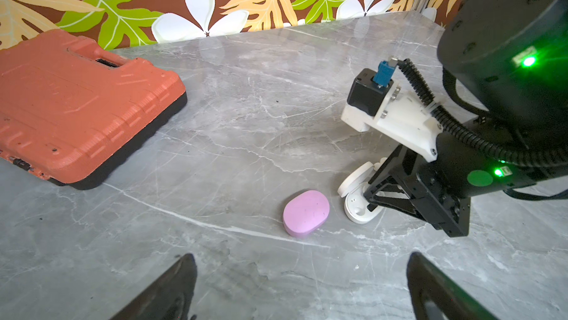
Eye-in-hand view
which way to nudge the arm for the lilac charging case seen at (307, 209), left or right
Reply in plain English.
Right.
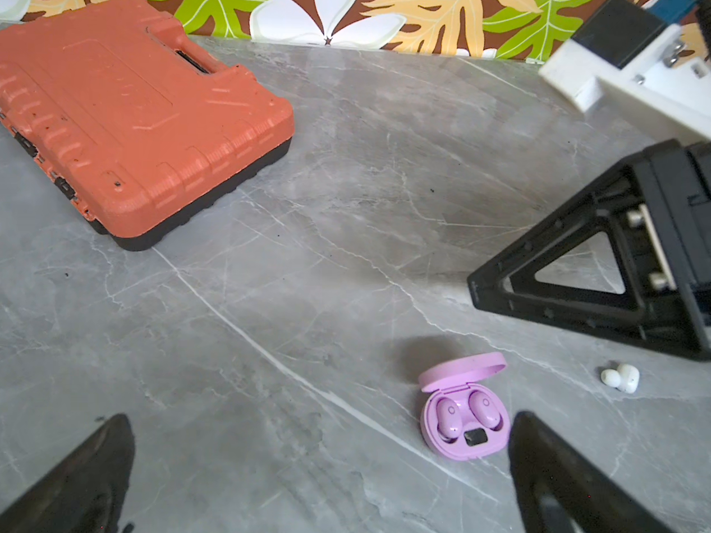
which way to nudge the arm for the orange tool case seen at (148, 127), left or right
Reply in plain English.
Left.
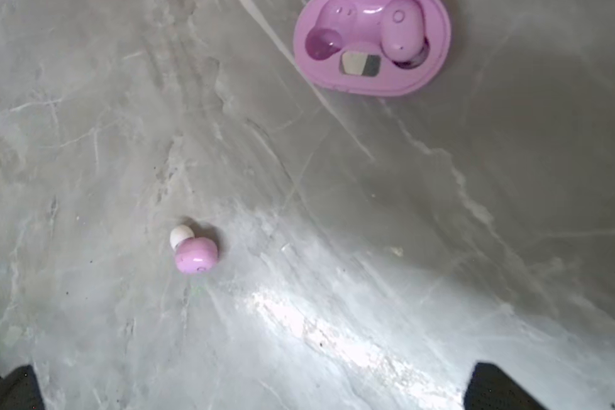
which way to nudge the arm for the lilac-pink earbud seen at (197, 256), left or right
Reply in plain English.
Left.
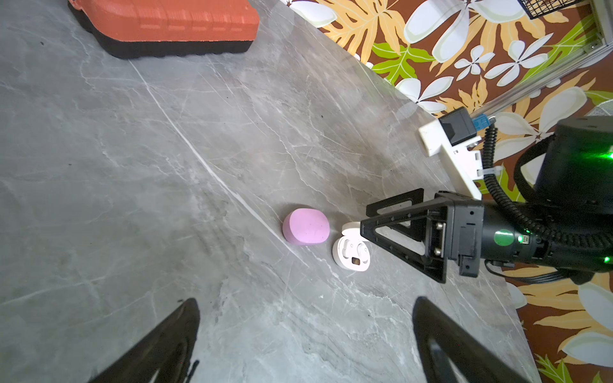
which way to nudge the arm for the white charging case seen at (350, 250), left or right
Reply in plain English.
Right.
